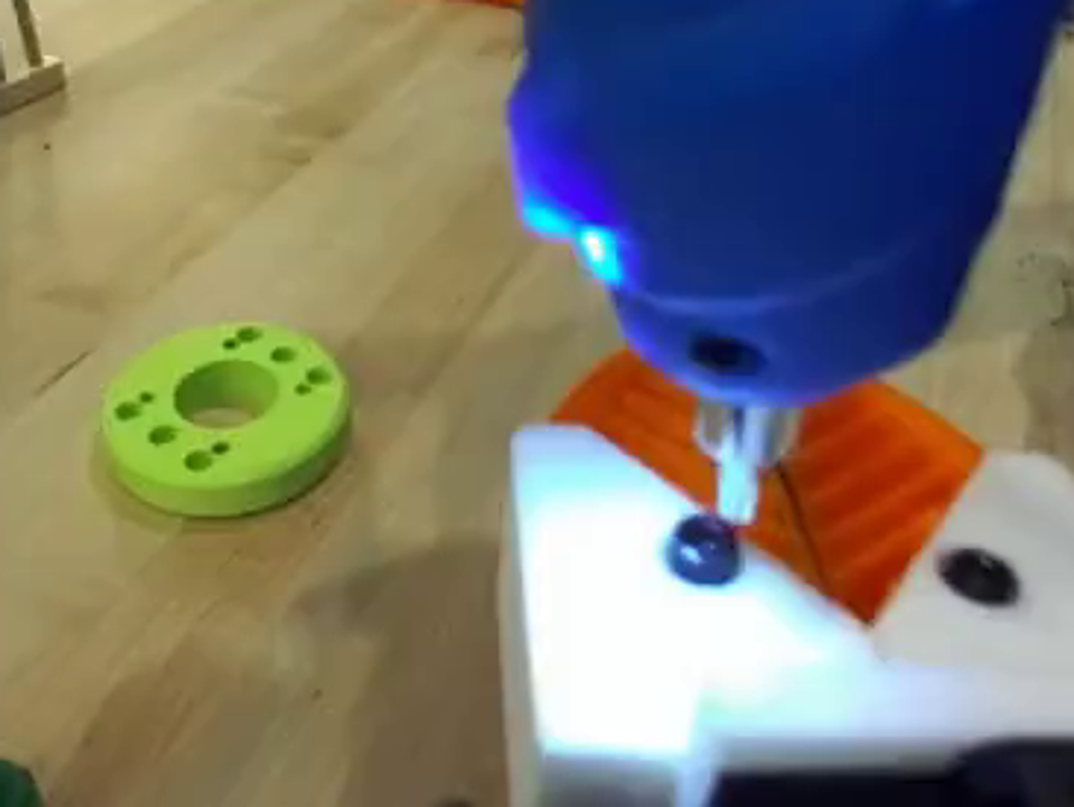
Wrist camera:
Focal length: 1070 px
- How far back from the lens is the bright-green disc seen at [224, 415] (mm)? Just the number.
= 407
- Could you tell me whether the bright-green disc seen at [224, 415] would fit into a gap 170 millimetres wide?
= Yes.
